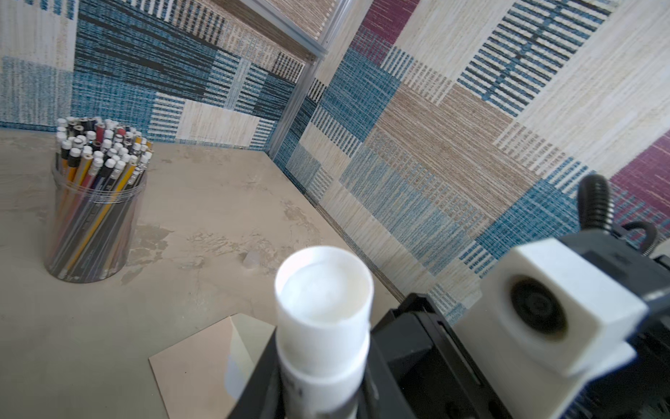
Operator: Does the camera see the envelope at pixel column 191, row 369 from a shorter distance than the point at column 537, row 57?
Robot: yes
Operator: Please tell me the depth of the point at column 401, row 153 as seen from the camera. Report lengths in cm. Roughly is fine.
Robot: 71 cm
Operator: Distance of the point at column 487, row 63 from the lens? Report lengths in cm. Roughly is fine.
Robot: 58 cm
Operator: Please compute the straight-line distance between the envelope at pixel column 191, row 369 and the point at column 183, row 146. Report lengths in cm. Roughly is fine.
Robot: 52 cm
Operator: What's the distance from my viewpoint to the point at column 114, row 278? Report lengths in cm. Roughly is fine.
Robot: 33 cm
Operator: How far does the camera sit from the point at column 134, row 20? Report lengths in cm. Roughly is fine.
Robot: 44 cm
